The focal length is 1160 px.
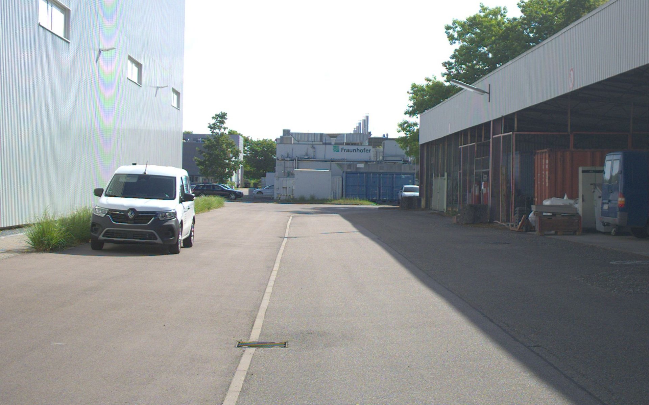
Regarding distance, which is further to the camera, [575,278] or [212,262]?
[212,262]

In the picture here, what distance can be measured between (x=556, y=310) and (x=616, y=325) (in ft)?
4.88

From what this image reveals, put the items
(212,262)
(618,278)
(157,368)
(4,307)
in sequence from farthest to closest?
(212,262) > (618,278) > (4,307) > (157,368)

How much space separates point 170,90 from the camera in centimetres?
5824

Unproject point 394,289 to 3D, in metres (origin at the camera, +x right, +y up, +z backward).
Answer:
(1.05, -1.32, -16.83)

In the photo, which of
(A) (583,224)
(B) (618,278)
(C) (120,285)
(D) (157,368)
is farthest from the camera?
(A) (583,224)

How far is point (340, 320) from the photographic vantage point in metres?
13.3

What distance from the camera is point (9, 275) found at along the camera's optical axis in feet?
56.3

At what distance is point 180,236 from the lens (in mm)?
23126

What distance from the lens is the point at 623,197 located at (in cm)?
3001

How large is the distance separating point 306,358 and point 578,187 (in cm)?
2774

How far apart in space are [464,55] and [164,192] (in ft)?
181

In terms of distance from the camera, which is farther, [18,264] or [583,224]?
[583,224]

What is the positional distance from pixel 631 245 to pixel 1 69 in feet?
49.9

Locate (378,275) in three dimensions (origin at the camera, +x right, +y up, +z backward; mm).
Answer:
(934, -1278, -19192)

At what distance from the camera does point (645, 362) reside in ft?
32.0

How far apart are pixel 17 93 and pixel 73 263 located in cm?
977

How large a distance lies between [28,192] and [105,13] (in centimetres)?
1195

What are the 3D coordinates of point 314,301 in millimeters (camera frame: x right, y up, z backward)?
(-108, -1373, -15458)

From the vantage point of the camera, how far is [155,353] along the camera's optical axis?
10.5 metres

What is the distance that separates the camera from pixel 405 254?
81.0 feet

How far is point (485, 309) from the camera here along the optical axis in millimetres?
13951

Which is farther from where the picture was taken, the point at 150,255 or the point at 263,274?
the point at 150,255
